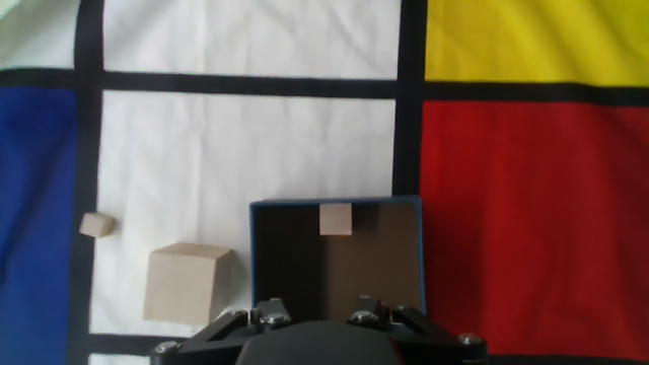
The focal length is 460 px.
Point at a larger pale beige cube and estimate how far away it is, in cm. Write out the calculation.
Location: (188, 277)
Endpoints: (184, 324), (192, 243)
Size in pixels = sqrt((192 - 184)^2 + (324 - 243)^2) = 81 px
Real size ≈ 7.6 cm
Distance = focal length * real size / size in pixels = 460 * 7.6 / 81 = 43.2 cm
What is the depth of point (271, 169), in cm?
45.8
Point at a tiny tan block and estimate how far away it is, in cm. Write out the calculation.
Location: (335, 212)
Endpoints: (319, 219), (351, 219)
Size in pixels = 351 - 319 = 32 px
Real size ≈ 2.9 cm
Distance = focal length * real size / size in pixels = 460 * 2.9 / 32 = 41.7 cm
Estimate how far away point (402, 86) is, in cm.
45.4
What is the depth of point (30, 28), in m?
0.461
